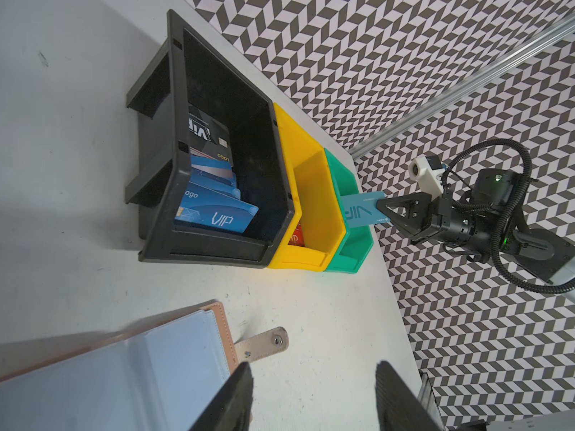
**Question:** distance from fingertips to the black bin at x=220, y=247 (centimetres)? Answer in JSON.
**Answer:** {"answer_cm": 14.1}

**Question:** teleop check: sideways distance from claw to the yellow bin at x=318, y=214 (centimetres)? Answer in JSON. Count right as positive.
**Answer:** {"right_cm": 2.5}

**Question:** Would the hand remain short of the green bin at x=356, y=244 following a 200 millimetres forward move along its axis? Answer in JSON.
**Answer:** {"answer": true}

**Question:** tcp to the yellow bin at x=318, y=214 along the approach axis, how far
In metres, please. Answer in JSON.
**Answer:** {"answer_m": 0.281}

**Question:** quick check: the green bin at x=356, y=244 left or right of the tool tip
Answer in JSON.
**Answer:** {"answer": "right"}

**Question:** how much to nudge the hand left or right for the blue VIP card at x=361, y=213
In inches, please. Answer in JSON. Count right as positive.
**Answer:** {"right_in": 4.0}

